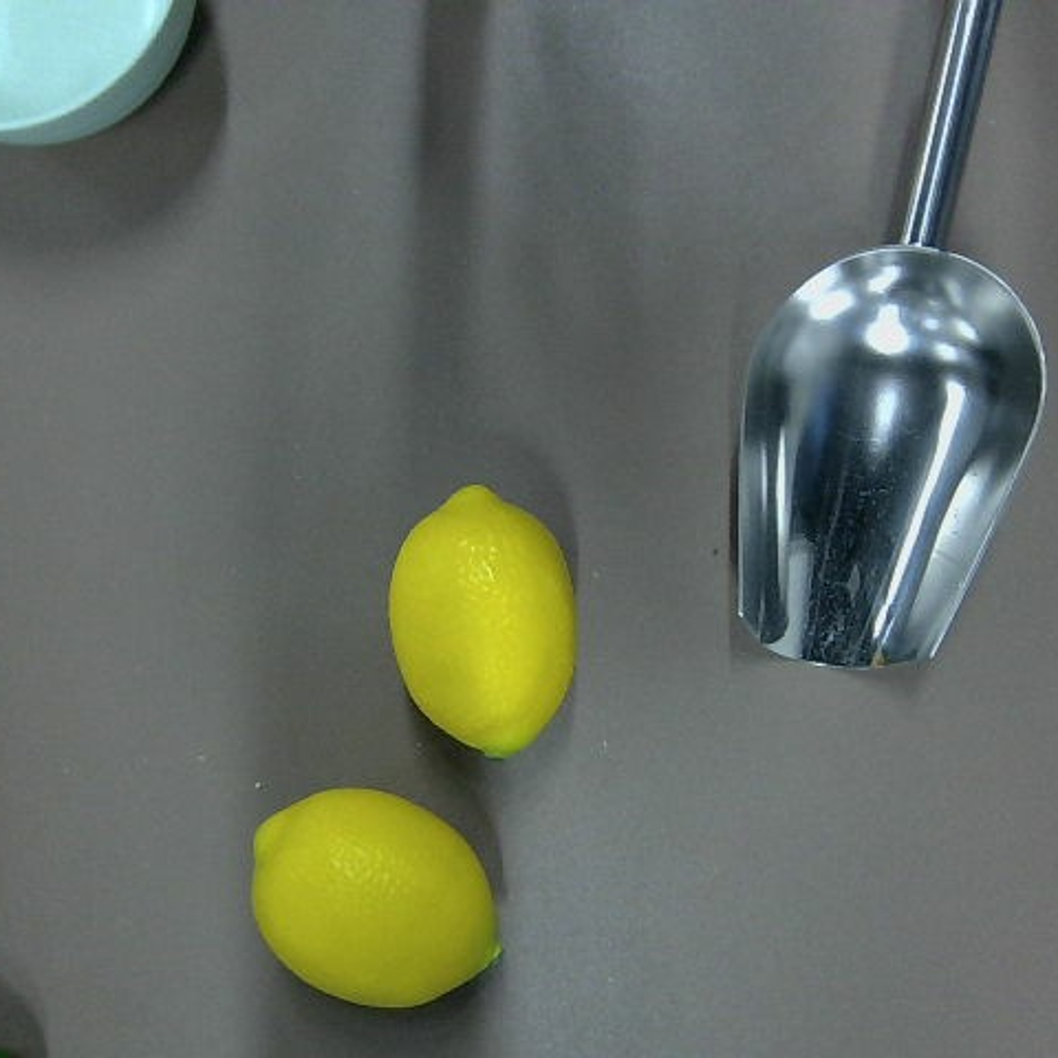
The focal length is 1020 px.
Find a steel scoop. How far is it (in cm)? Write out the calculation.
Position in the image: (895, 375)
Endpoints: (800, 289), (1041, 391)
Span in pixels = √((1041 - 800)² + (391 - 289)²) = 262 px
Physical span ≈ 8.6 cm
Depth = focal length × physical span / span in pixels = 1020 × 8.6 / 262 = 33.5 cm
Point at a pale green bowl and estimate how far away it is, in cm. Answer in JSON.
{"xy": [9, 71], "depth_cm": 40.5}
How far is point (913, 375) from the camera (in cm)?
34.5
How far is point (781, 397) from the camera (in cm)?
35.5
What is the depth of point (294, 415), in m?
0.398
